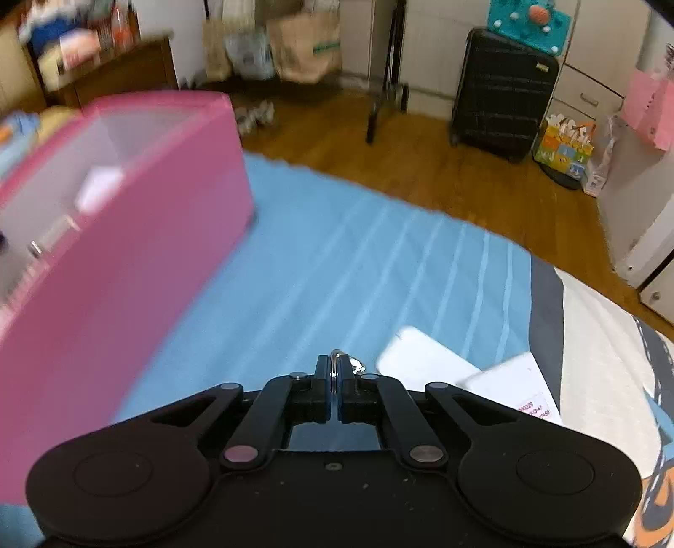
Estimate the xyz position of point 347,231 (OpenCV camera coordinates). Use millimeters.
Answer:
(13, -52, 256)

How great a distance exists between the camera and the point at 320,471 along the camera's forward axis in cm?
5.3

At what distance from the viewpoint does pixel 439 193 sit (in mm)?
965

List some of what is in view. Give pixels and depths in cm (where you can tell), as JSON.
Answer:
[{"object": "black suitcase", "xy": [501, 93], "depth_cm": 88.5}, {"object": "pink box", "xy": [127, 253], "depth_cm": 13.5}, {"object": "metal key ring", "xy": [334, 355]}]

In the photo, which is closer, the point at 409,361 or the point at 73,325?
the point at 73,325

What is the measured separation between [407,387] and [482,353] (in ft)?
0.203

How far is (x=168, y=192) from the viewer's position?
0.147 meters

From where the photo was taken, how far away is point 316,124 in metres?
1.192

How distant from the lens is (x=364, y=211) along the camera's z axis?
0.272 m

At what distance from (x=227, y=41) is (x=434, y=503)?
157.5 centimetres

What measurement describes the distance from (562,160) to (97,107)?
1.597 meters

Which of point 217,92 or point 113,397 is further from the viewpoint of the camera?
point 217,92

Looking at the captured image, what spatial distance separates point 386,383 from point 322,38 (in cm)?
140.6

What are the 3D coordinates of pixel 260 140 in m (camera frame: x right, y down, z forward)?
(-0.285, -0.611, 1.120)

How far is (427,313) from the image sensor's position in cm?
21.1

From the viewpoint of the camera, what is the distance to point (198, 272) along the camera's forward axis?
0.654 feet

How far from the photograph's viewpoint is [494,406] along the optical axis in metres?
0.073

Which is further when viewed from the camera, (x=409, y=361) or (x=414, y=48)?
(x=414, y=48)
